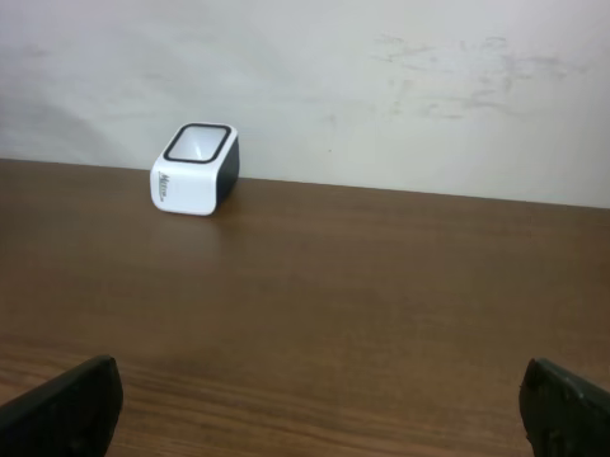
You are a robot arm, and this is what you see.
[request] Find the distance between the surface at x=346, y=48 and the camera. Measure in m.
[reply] approx. 0.547 metres
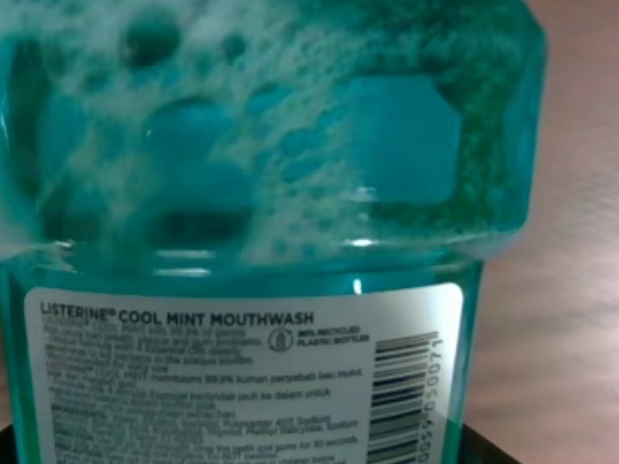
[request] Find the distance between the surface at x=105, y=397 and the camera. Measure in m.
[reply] approx. 0.057 metres
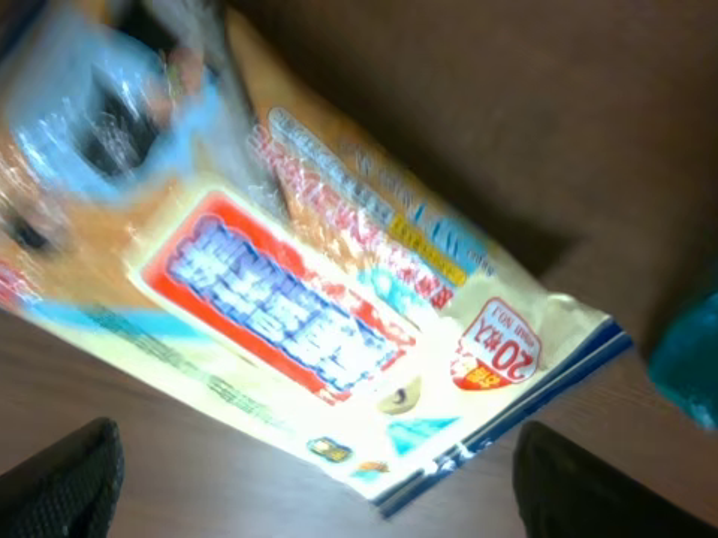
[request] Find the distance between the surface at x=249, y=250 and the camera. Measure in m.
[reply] approx. 0.140 metres
